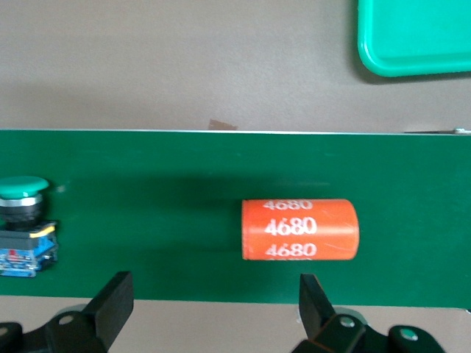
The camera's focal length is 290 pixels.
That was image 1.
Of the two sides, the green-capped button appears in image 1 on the left.
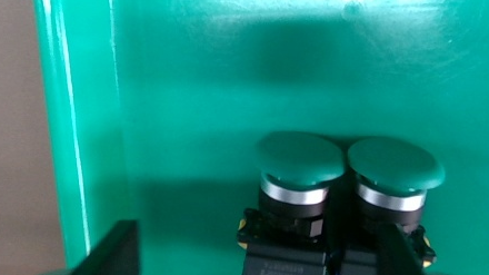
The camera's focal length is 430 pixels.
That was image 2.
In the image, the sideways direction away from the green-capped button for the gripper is left.
